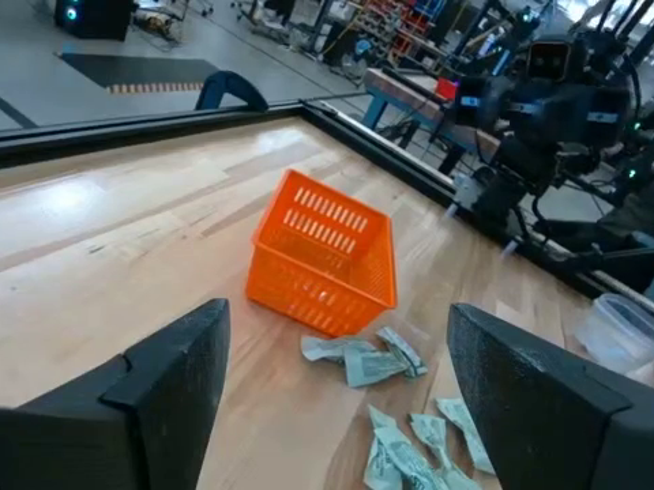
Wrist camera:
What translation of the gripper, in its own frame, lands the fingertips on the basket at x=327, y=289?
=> Right: 0.004 m, down: 0.076 m, forward: 0.184 m.
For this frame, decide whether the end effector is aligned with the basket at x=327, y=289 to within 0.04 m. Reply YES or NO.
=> NO.
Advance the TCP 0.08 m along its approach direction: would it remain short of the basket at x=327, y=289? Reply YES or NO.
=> YES.
